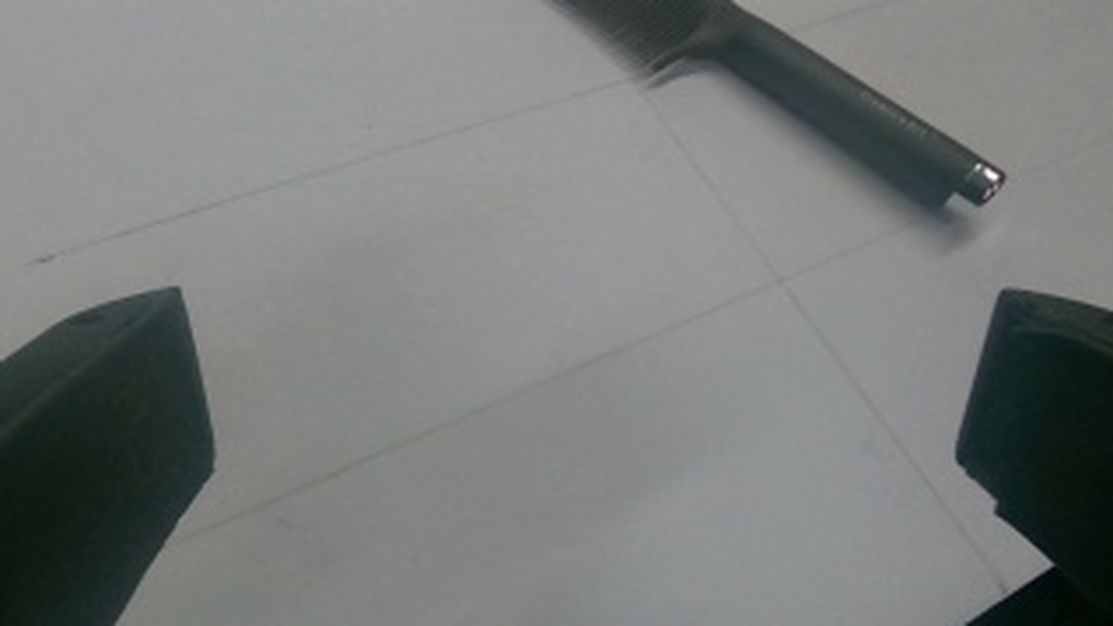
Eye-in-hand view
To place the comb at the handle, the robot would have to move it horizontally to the right in the image.
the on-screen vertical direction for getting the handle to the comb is up
